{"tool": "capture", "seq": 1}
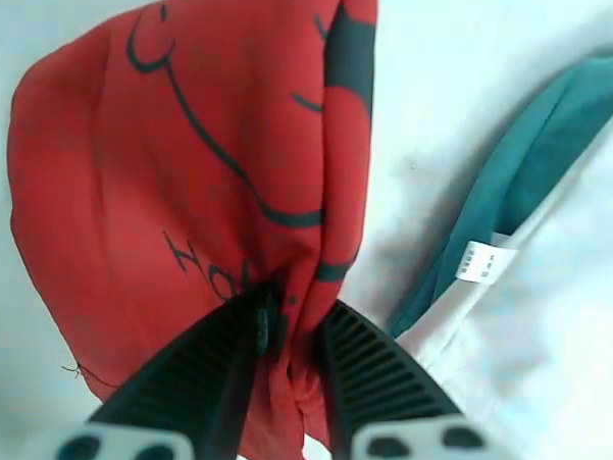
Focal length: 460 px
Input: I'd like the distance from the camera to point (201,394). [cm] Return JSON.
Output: {"value_cm": 9.0}
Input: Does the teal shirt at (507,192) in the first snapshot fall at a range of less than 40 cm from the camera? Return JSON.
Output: {"value": true}
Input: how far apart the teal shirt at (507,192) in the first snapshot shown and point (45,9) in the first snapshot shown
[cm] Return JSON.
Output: {"value_cm": 17.9}
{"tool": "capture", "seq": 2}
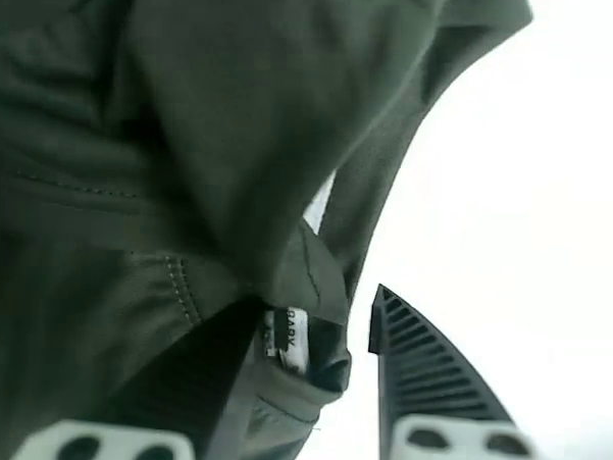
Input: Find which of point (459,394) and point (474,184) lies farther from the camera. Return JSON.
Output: {"value": "point (474,184)"}
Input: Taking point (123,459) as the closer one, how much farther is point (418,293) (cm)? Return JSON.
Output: {"value_cm": 6.9}
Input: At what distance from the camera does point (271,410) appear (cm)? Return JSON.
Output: {"value_cm": 13.1}
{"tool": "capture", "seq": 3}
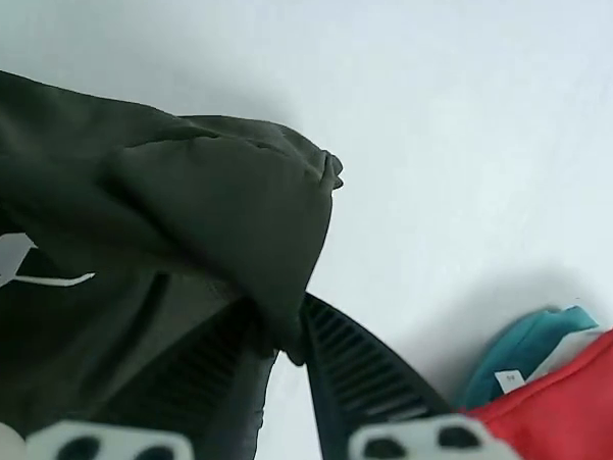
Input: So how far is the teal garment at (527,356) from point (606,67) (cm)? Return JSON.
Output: {"value_cm": 18.9}
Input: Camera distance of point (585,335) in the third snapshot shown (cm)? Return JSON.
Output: {"value_cm": 25.6}
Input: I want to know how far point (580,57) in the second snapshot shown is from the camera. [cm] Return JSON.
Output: {"value_cm": 12.0}
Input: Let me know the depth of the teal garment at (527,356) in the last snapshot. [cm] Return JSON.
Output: {"value_cm": 26.7}
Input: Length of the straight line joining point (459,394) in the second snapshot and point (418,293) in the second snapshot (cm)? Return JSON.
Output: {"value_cm": 5.5}
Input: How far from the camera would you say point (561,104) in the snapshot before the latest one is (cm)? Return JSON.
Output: {"value_cm": 12.3}
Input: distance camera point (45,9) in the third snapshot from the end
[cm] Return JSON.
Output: {"value_cm": 16.6}
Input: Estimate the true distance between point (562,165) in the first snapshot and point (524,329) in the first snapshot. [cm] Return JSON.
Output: {"value_cm": 5.7}
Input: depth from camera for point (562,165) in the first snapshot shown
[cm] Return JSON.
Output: {"value_cm": 15.4}
